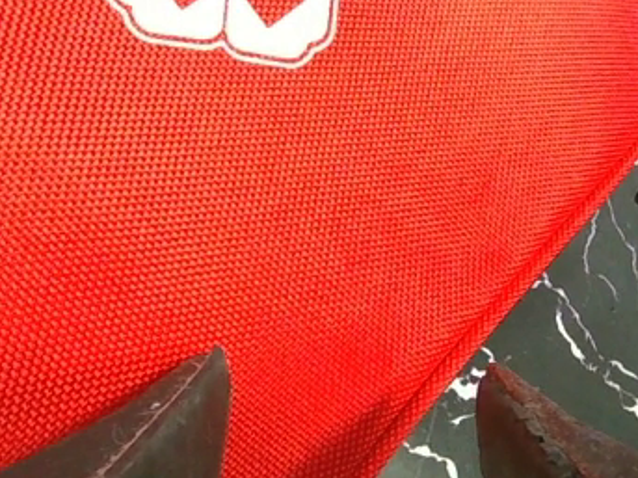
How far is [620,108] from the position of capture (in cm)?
21.2

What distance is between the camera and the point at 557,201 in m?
0.197

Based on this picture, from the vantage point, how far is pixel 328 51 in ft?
0.572

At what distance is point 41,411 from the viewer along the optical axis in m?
0.135

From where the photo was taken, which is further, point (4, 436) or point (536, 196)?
point (536, 196)

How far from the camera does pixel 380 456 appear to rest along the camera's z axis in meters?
0.164

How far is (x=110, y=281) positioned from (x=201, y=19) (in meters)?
0.060

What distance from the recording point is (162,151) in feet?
0.497

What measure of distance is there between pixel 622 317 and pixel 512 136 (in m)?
0.189

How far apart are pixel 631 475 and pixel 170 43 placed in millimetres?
121

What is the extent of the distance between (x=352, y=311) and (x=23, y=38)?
0.284 feet

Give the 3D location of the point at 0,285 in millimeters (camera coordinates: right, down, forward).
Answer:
(-58, 9, 136)

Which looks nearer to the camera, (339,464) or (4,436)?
(4,436)

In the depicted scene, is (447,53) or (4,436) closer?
(4,436)

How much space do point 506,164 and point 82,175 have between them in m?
0.106

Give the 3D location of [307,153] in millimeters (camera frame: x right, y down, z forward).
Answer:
(-2, -19, 167)

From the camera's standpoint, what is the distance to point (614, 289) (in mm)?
343

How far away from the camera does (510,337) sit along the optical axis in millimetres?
308

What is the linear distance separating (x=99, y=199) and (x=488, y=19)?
0.114 metres

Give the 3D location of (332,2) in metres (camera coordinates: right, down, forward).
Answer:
(0.003, -0.056, 0.177)

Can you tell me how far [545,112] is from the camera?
199 millimetres

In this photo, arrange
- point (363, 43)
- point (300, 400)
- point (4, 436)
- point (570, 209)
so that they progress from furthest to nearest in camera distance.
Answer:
point (570, 209)
point (363, 43)
point (300, 400)
point (4, 436)

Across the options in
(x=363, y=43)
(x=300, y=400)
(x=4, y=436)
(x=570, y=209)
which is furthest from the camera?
(x=570, y=209)
